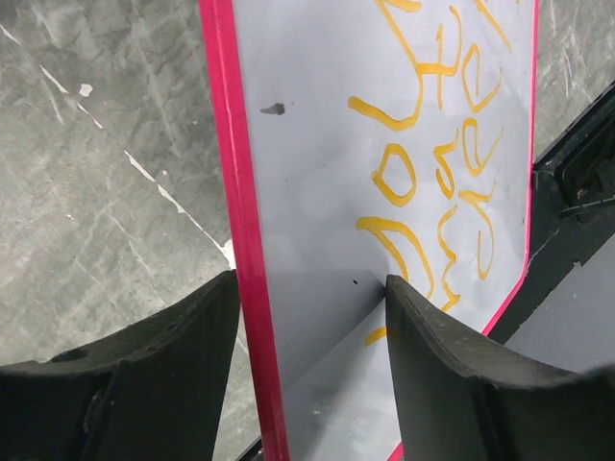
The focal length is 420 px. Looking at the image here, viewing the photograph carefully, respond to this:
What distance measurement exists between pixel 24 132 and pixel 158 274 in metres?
0.11

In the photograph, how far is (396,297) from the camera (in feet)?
0.39

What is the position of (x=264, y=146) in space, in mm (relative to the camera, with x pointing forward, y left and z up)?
(104, 10, 21)

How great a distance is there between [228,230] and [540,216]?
28.4 cm

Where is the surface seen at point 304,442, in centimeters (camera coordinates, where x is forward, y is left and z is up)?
(12.5, 0.1, -6.4)

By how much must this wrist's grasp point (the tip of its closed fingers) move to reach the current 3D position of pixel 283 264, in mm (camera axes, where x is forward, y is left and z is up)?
(-37, 8, 9)

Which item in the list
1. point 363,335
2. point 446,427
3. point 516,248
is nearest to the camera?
point 446,427

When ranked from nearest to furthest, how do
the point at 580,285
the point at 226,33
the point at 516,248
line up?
1. the point at 226,33
2. the point at 516,248
3. the point at 580,285

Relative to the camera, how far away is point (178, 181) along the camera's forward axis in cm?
26.6

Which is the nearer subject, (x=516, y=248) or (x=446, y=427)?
(x=446, y=427)

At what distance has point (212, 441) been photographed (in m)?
0.12

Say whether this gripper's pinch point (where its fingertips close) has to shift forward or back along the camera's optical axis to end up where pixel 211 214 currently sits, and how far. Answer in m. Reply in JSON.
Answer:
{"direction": "forward", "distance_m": 0.128}

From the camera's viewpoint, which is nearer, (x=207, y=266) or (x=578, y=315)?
(x=207, y=266)

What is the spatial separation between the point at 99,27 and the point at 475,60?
20.4cm

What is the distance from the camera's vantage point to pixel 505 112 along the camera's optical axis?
25.4 cm

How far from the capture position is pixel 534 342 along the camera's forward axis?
40.7 cm

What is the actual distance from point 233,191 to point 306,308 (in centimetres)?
4.1

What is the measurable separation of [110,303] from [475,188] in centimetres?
23.2

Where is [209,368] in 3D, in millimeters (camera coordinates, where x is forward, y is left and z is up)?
(111, 26, -37)

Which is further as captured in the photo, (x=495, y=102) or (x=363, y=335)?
(x=495, y=102)

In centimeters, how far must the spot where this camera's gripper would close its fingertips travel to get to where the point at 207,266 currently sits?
15.1

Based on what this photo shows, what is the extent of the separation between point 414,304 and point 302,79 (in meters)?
0.07

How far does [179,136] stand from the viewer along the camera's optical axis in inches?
10.25

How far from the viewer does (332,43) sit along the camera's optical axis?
12.0cm

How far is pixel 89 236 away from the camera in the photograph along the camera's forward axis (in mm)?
256

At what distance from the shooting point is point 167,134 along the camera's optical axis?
10.16 inches

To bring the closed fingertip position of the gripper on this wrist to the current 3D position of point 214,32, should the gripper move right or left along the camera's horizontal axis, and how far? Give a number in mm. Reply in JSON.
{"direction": "left", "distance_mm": 22}
